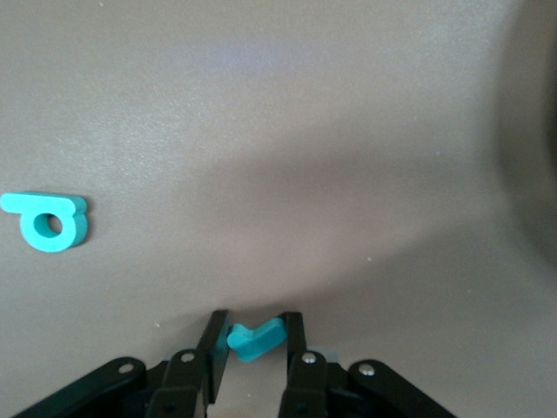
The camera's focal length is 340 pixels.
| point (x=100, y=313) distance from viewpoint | 155 millimeters |
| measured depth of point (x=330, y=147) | 144 millimeters |
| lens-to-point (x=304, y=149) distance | 144 millimeters |
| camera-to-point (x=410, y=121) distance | 142 millimeters |
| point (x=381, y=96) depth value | 141 millimeters |
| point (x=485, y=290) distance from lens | 153 millimeters |
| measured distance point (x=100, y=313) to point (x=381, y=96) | 159 millimeters |
